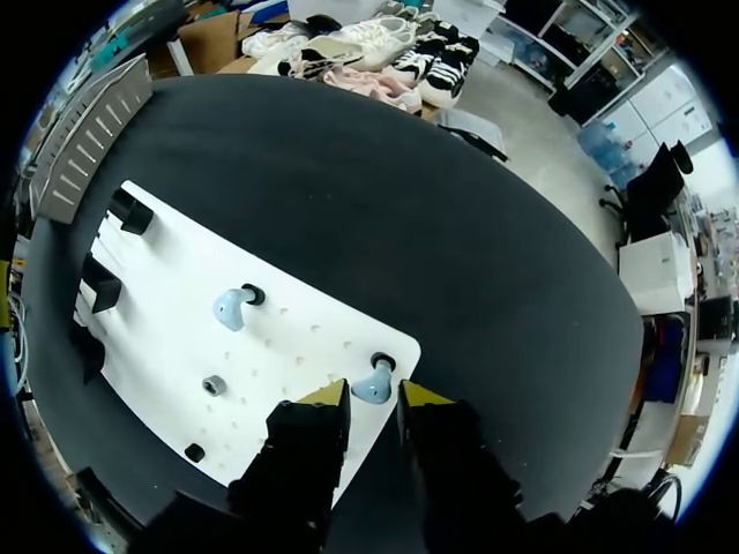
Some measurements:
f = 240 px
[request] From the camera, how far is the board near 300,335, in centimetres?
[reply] 12.8 cm
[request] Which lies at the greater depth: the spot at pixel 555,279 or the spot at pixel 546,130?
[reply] the spot at pixel 546,130
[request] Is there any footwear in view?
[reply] Yes, there are several shoes beyond the far edge of the table.
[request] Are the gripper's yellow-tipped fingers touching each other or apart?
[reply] Slightly apart
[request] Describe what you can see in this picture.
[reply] A two-fingered gripper with yellow tips reaches over a dark table, where a white board with small holes holds two light blue pieces and several black parts. A slotted grey tray and a pile of shoes sit around the table's far edge. Behind it is a cluttered room with shelves, a black office chair and large water bottles.
